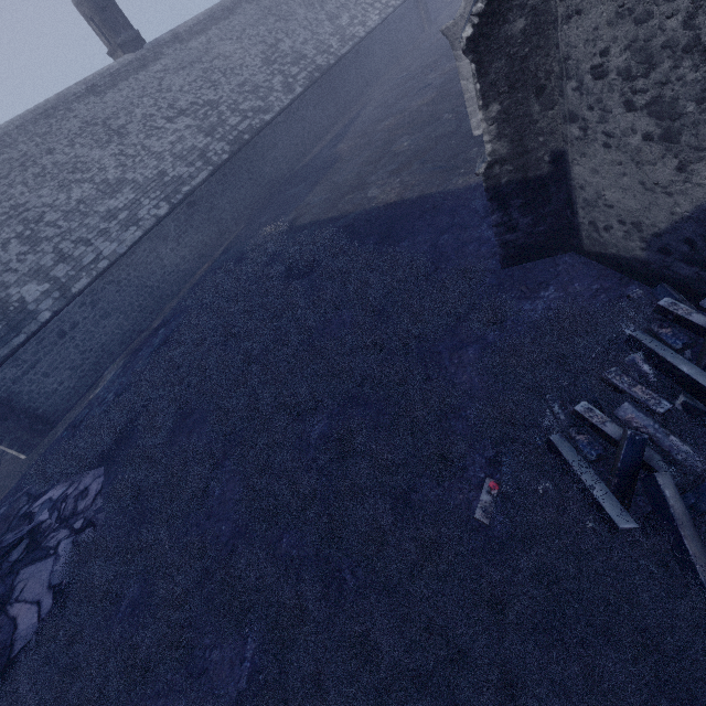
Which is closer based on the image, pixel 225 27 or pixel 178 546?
pixel 178 546

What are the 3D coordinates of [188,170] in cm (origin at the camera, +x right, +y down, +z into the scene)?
(-839, -929, 1795)

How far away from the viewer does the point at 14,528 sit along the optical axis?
9.93 meters

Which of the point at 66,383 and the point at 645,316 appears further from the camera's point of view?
the point at 66,383

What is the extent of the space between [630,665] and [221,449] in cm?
737

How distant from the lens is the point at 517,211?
6613 millimetres

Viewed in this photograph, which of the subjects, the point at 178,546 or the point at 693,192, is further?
the point at 178,546

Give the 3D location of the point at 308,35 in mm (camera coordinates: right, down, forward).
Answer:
(-3123, -22166, 24672)

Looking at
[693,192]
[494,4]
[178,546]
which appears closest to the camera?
[693,192]

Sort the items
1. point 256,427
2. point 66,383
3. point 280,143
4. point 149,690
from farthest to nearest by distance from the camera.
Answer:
point 280,143
point 66,383
point 256,427
point 149,690

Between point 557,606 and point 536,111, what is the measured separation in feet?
21.6

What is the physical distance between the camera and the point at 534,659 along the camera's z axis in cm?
349

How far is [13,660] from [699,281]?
44.5 ft

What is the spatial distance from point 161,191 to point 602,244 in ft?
60.7

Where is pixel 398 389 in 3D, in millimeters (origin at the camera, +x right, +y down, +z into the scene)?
(823, 664, 6344)

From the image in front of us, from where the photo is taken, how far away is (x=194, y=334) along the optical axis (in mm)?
12359

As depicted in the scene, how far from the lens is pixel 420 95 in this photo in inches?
762

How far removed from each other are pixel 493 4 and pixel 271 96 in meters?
21.2

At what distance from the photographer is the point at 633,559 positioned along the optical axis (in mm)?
3574

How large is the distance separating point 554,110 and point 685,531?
5.72 m

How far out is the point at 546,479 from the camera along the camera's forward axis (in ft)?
14.5

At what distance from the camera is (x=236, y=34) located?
23516 millimetres

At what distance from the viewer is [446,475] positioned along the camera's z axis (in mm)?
5086
